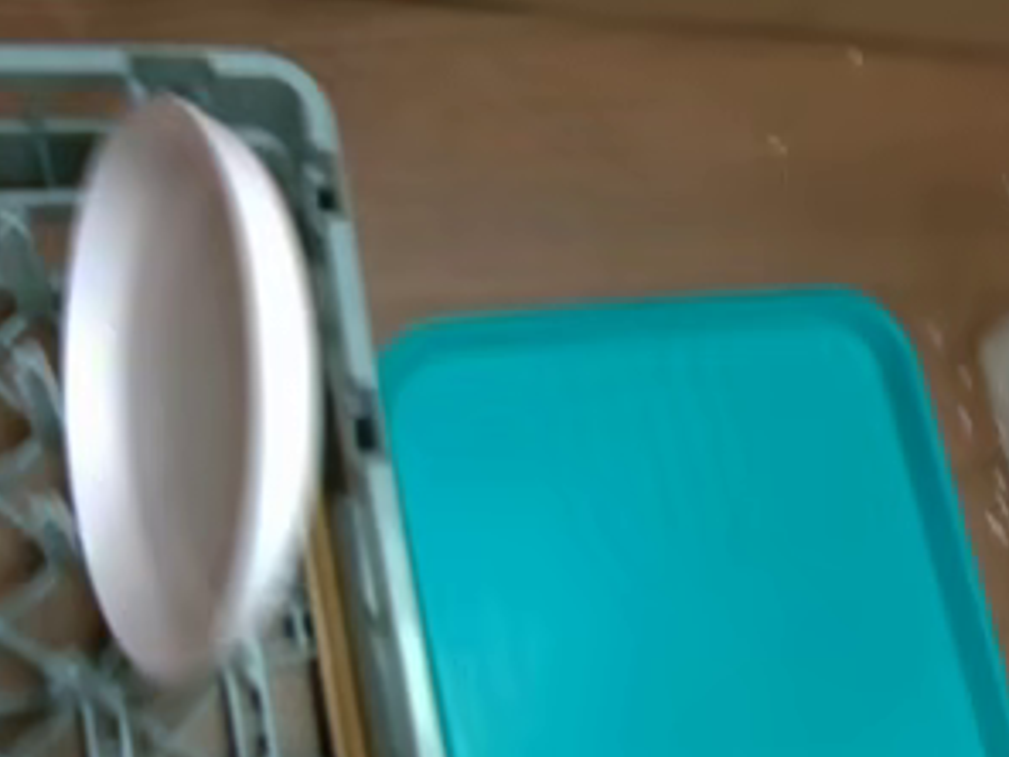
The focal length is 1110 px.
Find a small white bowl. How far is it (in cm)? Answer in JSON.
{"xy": [192, 397], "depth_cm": 33.5}
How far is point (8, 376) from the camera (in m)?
0.446
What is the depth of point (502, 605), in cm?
50.6
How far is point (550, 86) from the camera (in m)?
0.584
